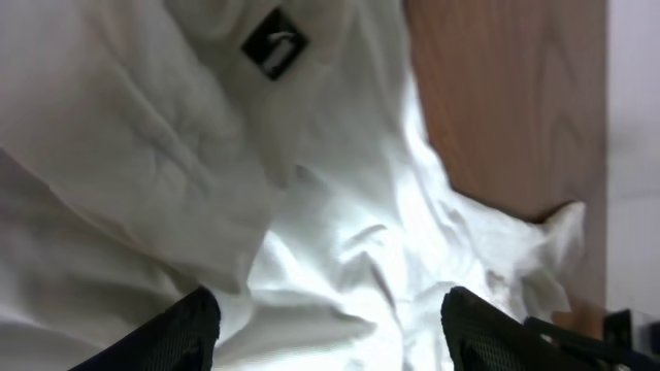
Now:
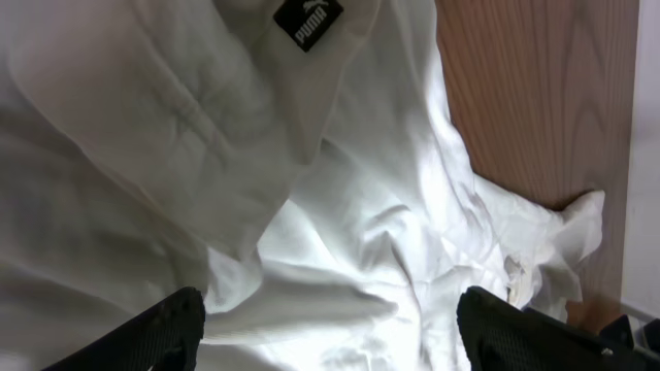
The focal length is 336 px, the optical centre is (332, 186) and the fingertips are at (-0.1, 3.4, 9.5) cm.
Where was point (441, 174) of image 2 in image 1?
[419, 193]
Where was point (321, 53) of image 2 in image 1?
[288, 81]
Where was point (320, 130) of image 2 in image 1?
[292, 156]
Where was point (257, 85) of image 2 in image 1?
[229, 112]
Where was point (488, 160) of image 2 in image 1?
[466, 177]
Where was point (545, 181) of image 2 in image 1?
[524, 195]
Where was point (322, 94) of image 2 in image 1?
[290, 122]
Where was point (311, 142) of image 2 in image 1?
[286, 167]
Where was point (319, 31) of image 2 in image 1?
[285, 61]
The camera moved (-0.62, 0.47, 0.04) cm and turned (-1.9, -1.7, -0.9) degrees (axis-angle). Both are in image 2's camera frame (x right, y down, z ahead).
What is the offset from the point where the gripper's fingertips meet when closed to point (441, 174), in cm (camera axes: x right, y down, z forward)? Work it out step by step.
Same point in image 1: (419, 193)
Lens distortion: small, but the point shifts too little to triangulate reliably
Depth ≈ 17.1 cm
Right of the camera = (x - centre x) * depth / focal length = (441 - 332) * 17.1 / 336 = 5.5 cm
Down from the camera = (y - centre y) * depth / focal length = (174 - 186) * 17.1 / 336 = -0.6 cm
Offset = (right, down, depth) - fingertips = (5.5, -0.6, 17.1) - (-0.1, 3.4, 9.5) = (5.6, -4.0, 7.6) cm
Is that point where the fingertips would close? no
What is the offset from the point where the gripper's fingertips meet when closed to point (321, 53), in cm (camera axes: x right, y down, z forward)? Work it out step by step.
Same point in image 1: (288, 81)
Lens distortion: small
Without the rotation = (288, 81) rotated by (1.9, 1.7, 0.9) degrees = (299, 68)
Shift in x = 299 - 321 = -22 px
Pixels from centre = 299 - 332 = -33 px
Depth = (focal length * move right - pixels from centre * move ahead) / shift = (336 * (-0.62) - (-33) * 0.04) / (-22) = (-208.32 - (-1.32)) / (-22) = -207 / (-22) = 9.4 cm
Right of the camera = (x - centre x) * depth / focal length = (321 - 332) * 9.4 / 336 = -0.3 cm
Down from the camera = (y - centre y) * depth / focal length = (53 - 186) * 9.4 / 336 = -3.7 cm
Offset = (right, down, depth) - fingertips = (-0.3, -3.7, 9.4) - (-0.1, 3.4, 9.5) = (-0.2, -7.1, -0.1) cm
Is that point where the fingertips would close? no
